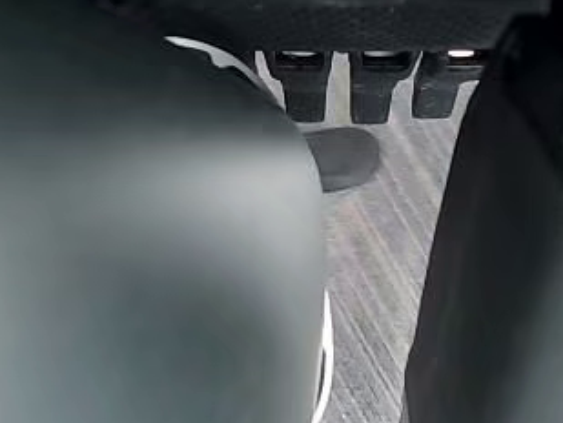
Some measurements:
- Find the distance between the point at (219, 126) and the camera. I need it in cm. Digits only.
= 7.2
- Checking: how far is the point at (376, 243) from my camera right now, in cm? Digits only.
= 63.5
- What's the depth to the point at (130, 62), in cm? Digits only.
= 6.4
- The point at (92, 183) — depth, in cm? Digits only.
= 5.9
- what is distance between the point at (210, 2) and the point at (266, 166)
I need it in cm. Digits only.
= 2.4
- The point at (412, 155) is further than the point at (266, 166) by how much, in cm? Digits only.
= 55.2
